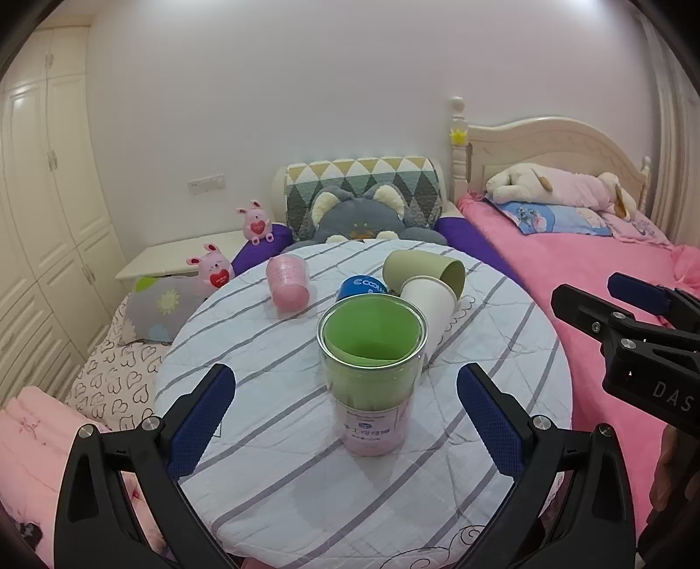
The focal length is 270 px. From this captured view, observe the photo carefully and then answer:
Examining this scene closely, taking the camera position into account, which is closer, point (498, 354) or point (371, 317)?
point (371, 317)

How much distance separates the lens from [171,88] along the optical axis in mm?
915

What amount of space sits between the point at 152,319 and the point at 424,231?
1178mm

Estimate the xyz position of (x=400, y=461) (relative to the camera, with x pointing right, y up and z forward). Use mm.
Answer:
(49, -149, 195)

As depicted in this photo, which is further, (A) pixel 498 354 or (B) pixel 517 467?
(A) pixel 498 354

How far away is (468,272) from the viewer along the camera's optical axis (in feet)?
1.400

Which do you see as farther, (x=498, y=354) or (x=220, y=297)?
(x=220, y=297)

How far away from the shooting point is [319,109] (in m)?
1.037

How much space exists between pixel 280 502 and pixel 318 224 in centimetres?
95.0

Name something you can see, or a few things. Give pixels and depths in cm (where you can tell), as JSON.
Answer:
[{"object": "white paper cup", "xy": [426, 302], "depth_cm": 28.2}, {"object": "pink cup", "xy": [286, 282], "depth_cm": 36.4}, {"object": "round striped table", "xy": [281, 476], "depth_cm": 18.9}, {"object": "olive cup", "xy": [422, 269], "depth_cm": 33.0}, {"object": "blue can", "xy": [360, 289]}]

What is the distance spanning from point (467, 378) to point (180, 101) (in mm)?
1631

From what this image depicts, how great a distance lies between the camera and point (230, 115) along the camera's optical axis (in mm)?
1048

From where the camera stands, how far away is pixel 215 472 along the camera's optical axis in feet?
0.617

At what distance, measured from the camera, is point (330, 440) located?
219mm

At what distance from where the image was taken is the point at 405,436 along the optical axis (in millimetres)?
212

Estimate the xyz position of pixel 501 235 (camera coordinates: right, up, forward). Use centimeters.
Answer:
(57.4, 19.1, 85.0)

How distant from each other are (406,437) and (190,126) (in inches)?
61.69

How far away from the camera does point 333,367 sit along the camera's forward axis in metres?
0.148
